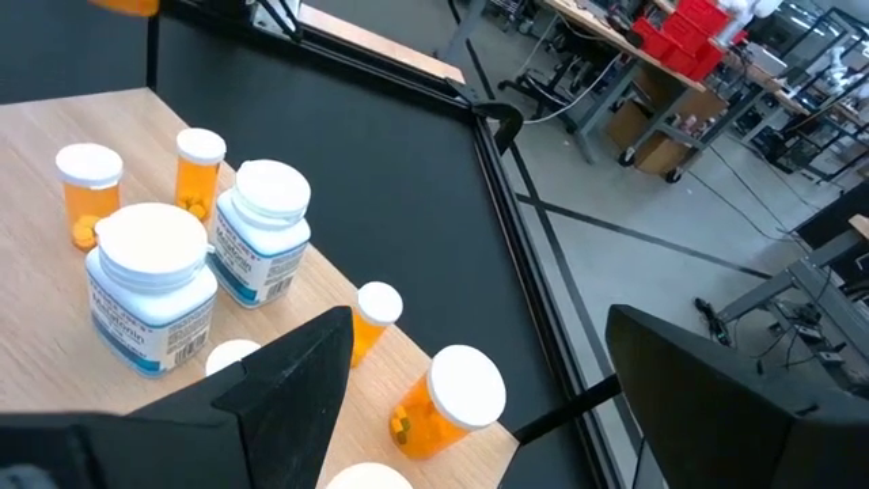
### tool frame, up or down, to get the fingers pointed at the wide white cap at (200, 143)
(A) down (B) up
B

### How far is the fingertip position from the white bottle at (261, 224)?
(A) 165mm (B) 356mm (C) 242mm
A

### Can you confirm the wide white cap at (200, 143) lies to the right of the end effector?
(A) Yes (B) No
B

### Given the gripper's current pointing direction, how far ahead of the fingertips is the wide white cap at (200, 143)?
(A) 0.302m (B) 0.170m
B

